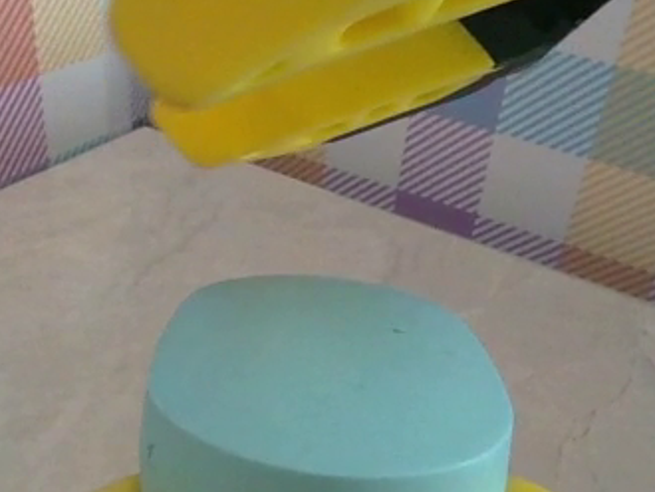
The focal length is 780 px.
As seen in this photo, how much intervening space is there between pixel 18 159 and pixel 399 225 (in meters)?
0.371

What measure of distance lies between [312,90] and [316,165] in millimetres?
712

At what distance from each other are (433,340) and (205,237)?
58.9 centimetres

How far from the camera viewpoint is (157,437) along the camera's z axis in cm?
7.4

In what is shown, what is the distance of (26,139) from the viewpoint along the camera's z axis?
747 mm

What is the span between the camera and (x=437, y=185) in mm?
789

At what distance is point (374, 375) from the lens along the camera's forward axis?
81mm

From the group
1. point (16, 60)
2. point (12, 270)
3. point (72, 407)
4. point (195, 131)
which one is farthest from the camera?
point (16, 60)

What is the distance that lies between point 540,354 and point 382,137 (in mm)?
313

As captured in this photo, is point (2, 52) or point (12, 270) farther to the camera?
point (2, 52)

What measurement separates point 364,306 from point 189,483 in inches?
1.28

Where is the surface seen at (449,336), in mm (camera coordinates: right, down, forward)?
(14, 10, 91)

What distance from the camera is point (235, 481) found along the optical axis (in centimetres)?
6.8

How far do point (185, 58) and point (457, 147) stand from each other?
69.2cm

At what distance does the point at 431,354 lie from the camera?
0.283 ft

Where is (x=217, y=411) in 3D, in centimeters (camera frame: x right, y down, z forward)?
(-1.0, 1.6, 7.3)

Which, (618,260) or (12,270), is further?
(618,260)

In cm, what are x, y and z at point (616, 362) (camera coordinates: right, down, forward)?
(21.1, 8.5, 57.2)

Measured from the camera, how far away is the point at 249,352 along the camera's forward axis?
0.274 feet

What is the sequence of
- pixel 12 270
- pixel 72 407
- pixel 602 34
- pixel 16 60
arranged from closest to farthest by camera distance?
pixel 72 407, pixel 12 270, pixel 602 34, pixel 16 60

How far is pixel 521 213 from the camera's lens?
0.757 metres

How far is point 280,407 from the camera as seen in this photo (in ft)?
0.243
